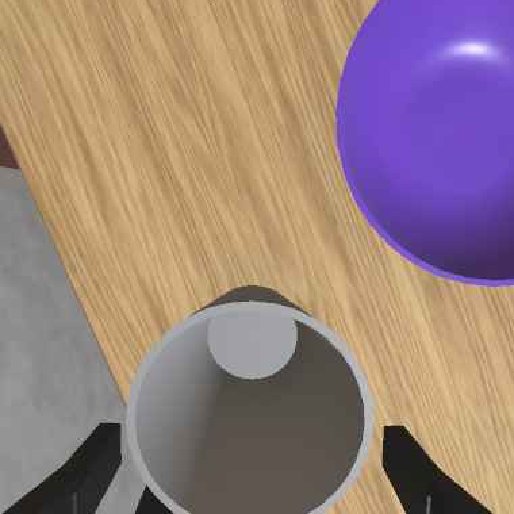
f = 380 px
Query: How far do the arm's fingertips sit from the cup at (249, 410)? Roughly is fine. Tell me briefly.
Result: My estimate: 0.05 m.
Query: Please give the horizontal and the vertical move that line up the jaws with the bowl at (479, 131). Roughly is fine. Tell me briefly.
Result: It needs 0.12 m right and 0.13 m up.
Query: From where the fingers are now, what move reaches the point at (364, 249)? Give all three directions. Roughly is fine. Tell me briefly.
Result: You'd move 0.06 m right, 0.07 m up and 0.08 m forward.
